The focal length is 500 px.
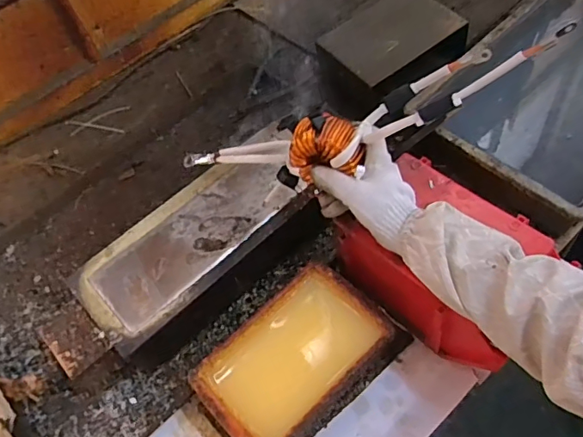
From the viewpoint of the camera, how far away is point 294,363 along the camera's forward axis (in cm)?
53.8

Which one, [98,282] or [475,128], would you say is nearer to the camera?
[98,282]

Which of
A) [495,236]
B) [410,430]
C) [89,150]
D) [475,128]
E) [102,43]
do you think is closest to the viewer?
[495,236]

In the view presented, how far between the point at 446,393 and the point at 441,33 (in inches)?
22.43

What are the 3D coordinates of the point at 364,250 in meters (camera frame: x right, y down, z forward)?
(0.083, 0.037, 0.558)

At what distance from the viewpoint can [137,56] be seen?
992 mm

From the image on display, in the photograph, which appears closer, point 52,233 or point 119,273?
point 119,273

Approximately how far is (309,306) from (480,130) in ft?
1.275

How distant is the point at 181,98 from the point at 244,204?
349 mm

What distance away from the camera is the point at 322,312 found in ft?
1.833

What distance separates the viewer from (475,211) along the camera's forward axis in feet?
1.807

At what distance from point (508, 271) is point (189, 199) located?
40.6 cm

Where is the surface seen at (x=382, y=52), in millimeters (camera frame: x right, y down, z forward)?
(146, -263, 796)

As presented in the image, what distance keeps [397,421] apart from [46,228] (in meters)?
0.571

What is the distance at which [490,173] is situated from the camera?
0.652 meters

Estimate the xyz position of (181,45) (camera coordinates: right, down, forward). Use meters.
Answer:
(-0.209, -0.334, 0.997)

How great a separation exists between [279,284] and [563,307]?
358mm

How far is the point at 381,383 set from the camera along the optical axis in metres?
0.566

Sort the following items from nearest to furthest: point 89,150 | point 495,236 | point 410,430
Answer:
1. point 495,236
2. point 410,430
3. point 89,150

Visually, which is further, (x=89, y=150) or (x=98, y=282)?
(x=89, y=150)

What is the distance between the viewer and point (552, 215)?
2.016 feet

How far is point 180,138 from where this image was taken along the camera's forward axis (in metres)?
0.836

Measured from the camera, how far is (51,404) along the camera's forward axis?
24.35 inches
